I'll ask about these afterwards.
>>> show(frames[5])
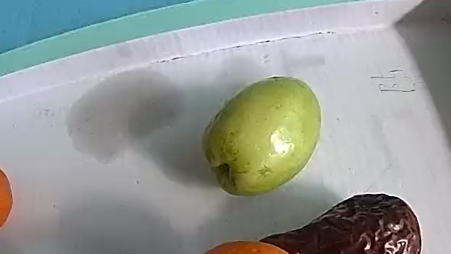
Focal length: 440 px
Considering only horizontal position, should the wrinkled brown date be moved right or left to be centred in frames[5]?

Left

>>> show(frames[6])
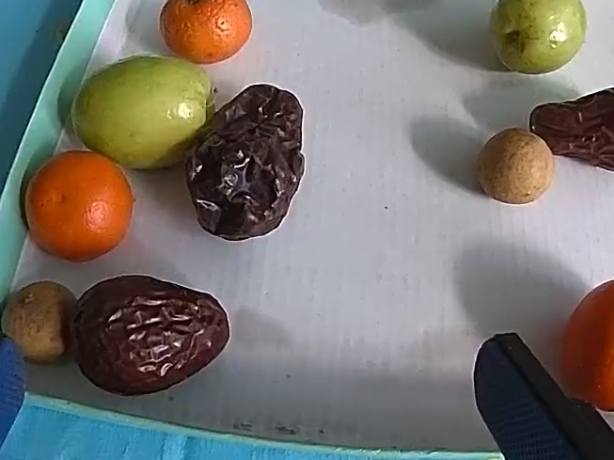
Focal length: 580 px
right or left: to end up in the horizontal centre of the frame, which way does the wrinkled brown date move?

Right

